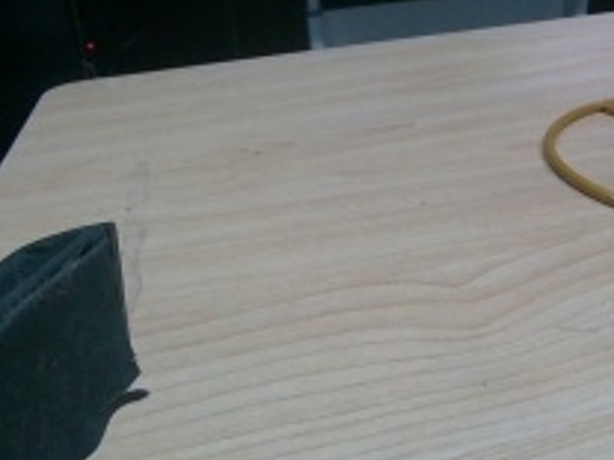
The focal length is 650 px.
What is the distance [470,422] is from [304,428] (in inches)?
1.84

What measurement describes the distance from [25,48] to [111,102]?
1.00 metres

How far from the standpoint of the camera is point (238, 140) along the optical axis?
386 mm

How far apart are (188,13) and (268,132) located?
142.3cm

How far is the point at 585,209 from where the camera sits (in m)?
0.27

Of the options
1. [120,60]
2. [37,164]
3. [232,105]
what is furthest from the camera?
[120,60]

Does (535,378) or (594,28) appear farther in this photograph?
(594,28)

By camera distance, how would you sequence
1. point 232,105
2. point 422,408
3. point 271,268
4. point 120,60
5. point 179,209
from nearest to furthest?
1. point 422,408
2. point 271,268
3. point 179,209
4. point 232,105
5. point 120,60

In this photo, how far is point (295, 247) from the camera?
271mm

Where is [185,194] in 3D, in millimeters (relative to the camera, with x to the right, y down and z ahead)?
(-60, -18, 329)

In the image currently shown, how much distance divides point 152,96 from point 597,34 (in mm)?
362

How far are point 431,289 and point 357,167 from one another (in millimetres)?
116

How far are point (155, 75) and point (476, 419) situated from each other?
434mm

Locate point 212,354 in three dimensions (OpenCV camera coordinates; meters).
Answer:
(-0.031, 0.041, 0.217)

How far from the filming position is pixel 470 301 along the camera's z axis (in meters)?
0.22

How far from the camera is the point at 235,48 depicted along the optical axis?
165.4cm

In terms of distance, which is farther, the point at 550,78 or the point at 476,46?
the point at 476,46

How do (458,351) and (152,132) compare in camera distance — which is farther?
(152,132)

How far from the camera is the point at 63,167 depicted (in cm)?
37.9

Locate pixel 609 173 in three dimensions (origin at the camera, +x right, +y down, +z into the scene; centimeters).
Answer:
(14.4, -2.7, 29.5)

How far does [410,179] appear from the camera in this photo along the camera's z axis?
0.32 m

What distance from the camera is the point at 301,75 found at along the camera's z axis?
49.2 centimetres

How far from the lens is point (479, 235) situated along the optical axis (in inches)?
10.27
